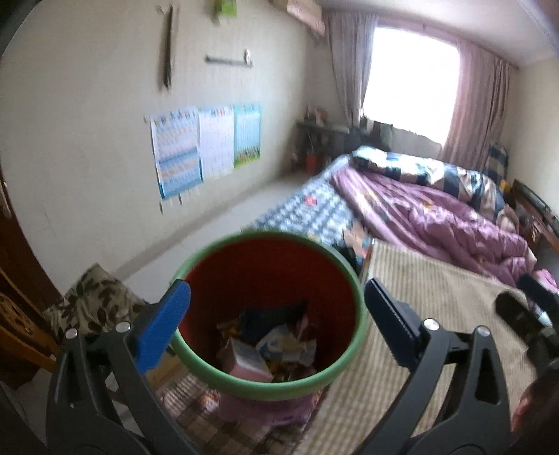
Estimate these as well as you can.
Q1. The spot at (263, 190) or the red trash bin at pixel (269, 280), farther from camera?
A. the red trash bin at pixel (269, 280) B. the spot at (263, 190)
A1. B

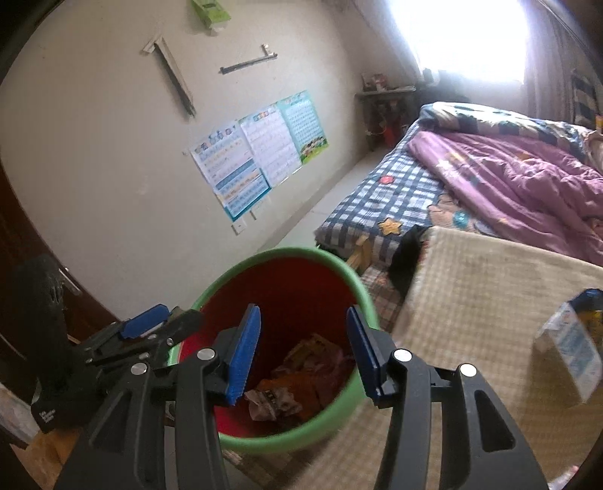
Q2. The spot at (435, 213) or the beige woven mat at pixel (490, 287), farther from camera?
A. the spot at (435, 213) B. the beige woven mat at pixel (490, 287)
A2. A

